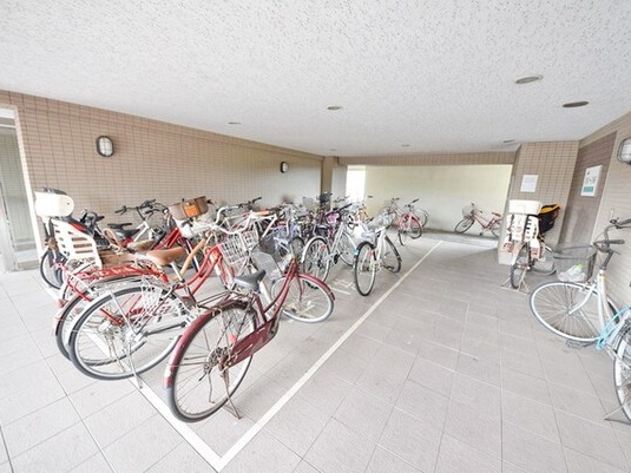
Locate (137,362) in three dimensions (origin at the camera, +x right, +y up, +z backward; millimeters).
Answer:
(-1316, -938, -1917)

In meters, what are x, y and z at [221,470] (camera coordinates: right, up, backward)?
(-0.44, -1.11, -1.21)

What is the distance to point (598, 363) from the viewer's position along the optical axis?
1.95 m

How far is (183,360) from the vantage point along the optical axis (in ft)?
4.44

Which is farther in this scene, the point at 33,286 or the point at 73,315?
the point at 33,286

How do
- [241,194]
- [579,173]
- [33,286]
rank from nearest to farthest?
[33,286] < [579,173] < [241,194]

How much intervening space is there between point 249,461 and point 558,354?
2.51 metres

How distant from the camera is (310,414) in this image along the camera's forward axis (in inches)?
59.2

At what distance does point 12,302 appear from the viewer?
269 centimetres

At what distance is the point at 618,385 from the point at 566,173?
3925mm

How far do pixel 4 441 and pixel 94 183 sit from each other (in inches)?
124

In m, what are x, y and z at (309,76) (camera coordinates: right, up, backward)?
(-0.04, 1.28, -2.01)

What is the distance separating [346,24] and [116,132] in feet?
12.3

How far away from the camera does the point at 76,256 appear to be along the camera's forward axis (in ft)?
7.18

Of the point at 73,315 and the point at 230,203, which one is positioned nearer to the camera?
the point at 73,315

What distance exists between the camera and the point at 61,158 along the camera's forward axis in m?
3.23

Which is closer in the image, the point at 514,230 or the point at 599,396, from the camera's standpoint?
the point at 599,396

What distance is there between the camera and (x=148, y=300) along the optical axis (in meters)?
1.77

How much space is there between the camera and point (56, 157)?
3197 mm

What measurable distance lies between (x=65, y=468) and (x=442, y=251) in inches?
229

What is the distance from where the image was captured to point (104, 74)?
2.19m

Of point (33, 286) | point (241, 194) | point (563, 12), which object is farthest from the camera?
point (241, 194)

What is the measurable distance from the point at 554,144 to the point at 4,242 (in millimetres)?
8296
